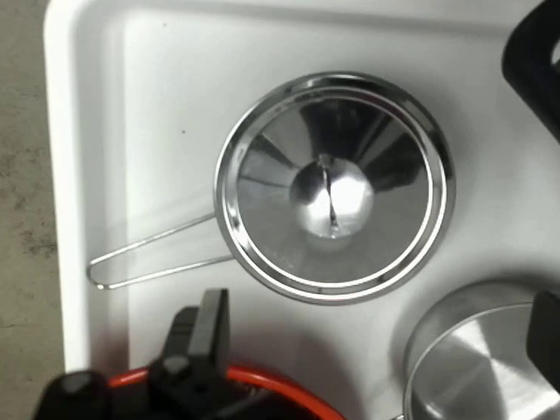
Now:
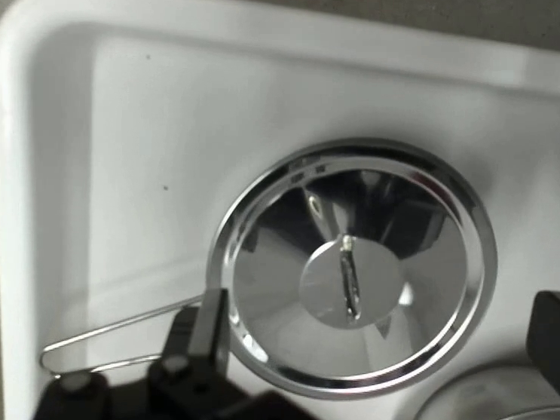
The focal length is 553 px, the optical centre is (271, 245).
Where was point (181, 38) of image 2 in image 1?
[186, 4]
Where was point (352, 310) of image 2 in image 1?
[334, 223]
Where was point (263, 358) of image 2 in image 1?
[264, 268]
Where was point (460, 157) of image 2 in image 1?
[426, 92]
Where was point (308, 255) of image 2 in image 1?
[294, 175]
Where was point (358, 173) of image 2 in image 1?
[329, 101]
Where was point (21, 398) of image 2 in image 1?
[73, 307]
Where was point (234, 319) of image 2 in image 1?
[238, 233]
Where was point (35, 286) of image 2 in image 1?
[81, 210]
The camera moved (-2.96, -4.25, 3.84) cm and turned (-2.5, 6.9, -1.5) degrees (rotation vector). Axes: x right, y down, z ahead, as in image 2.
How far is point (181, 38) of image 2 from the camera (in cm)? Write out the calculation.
Match in image 1: (186, 4)
Lens distortion: small
Corrected for the turn = (186, 4) rotated by (2.5, -6.9, 1.5) degrees = (121, -35)
Disparity in y = -35 - 38 = -73 px
Pixels from centre = -35 - 245 = -280 px
Depth = (focal length * move down - pixels from centre * move ahead) / disparity = (553 * (-4.25) - (-280) * 3.84) / (-73) = (-2350.25 - (-1075.2)) / (-73) = -1275.05 / (-73) = 17.5 cm
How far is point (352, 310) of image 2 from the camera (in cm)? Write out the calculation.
Match in image 1: (334, 223)
Lens distortion: small
Corrected for the turn = (334, 223) rotated by (2.5, -6.9, 1.5) degrees = (268, 200)
Disparity in y = 200 - 310 = -110 px
Pixels from centre = 200 - 245 = -45 px
Depth = (focal length * move down - pixels from centre * move ahead) / disparity = (553 * (-4.25) - (-45) * 3.84) / (-110) = (-2350.25 - (-172.8)) / (-110) = -2177.45 / (-110) = 19.8 cm
